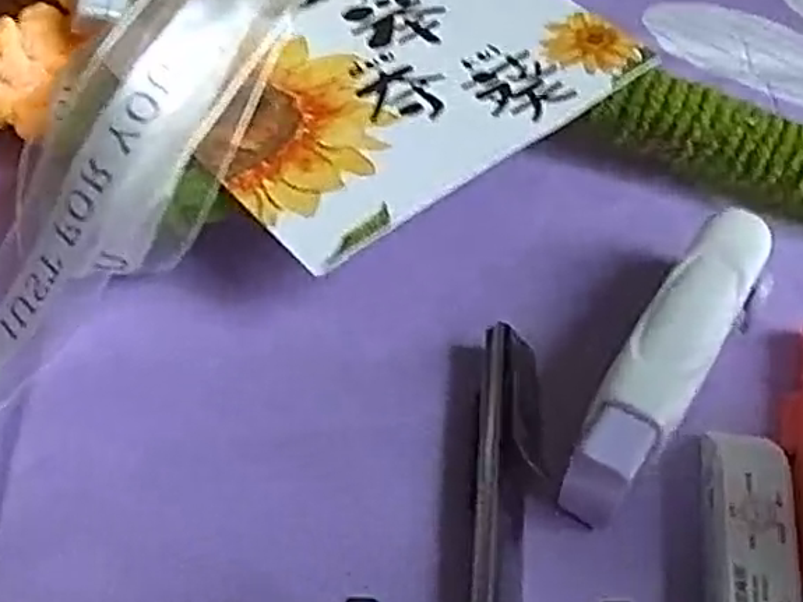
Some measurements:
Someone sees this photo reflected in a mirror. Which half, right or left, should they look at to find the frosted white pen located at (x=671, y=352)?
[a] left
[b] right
[a]
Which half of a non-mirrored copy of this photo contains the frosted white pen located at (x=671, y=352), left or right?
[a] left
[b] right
[b]
